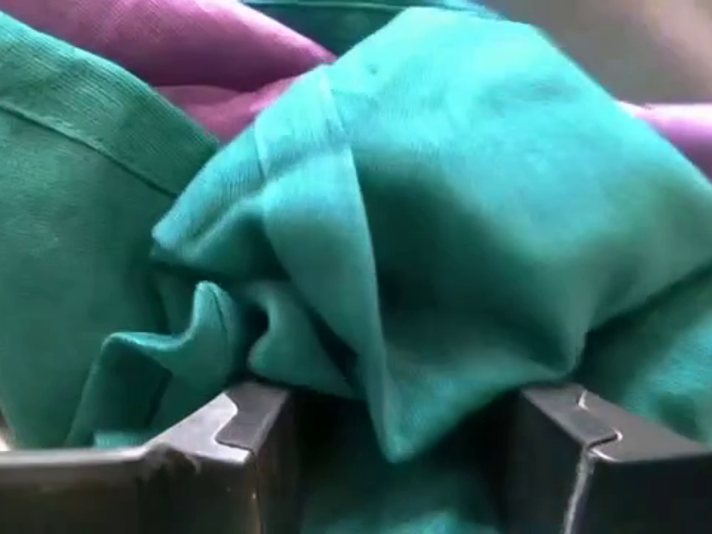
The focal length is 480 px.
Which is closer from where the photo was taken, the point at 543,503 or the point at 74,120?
the point at 543,503

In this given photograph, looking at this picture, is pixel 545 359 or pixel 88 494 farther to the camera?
pixel 545 359

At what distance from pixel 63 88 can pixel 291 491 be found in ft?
0.281

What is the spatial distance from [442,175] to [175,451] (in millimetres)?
57

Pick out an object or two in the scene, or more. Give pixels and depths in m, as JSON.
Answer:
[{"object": "teal towel", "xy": [459, 193], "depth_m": 0.078}]

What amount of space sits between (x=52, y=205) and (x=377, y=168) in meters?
0.062

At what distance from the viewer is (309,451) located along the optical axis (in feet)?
0.296

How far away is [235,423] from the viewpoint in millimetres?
64

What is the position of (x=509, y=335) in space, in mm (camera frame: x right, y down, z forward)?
(27, 12, 84)

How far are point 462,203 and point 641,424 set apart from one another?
40mm

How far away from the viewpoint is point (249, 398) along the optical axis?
71mm

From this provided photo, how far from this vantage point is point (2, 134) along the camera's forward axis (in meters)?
0.089

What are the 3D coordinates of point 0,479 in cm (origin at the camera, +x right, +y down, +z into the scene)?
(-2.6, 1.6, 3.5)

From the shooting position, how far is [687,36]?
161 millimetres

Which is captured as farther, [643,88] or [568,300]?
[643,88]

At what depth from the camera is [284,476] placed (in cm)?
7.4

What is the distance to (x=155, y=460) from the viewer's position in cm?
3.5

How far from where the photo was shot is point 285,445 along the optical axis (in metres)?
0.074
